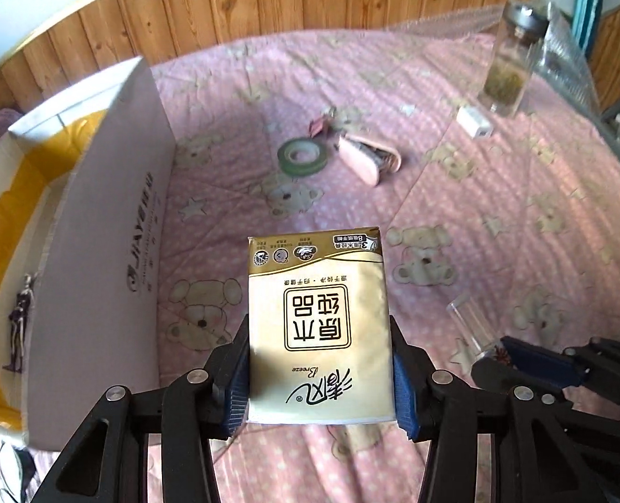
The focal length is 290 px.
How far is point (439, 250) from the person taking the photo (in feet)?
0.712

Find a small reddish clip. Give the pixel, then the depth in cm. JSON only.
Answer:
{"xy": [318, 124], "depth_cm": 28.6}

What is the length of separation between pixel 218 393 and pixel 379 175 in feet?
0.712

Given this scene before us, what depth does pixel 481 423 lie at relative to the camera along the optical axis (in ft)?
0.199

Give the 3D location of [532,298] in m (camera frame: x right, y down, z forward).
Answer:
(0.190, 0.041, 0.189)

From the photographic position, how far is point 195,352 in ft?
0.593

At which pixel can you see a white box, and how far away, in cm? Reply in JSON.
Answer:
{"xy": [103, 237], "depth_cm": 13.1}

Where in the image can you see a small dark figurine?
[19,325]

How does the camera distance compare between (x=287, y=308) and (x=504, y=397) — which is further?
(x=287, y=308)

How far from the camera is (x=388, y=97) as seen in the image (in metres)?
0.332

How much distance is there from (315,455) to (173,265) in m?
0.176

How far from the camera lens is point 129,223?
166mm

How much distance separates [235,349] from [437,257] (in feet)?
0.585

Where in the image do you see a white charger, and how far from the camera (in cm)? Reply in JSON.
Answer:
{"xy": [474, 121], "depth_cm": 28.4}

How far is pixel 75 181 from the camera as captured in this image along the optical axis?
0.346 feet

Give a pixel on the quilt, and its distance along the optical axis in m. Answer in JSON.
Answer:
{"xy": [483, 199], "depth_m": 0.243}

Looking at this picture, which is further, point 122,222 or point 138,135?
point 138,135

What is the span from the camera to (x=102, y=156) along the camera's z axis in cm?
13.2

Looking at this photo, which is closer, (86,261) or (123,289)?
(86,261)

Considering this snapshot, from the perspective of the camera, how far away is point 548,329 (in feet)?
0.572

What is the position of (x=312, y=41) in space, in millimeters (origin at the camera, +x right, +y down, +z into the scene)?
(1, -398, 440)

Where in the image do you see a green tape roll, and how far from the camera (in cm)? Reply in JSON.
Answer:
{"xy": [301, 154], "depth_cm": 26.8}

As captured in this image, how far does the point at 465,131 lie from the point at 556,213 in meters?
0.151
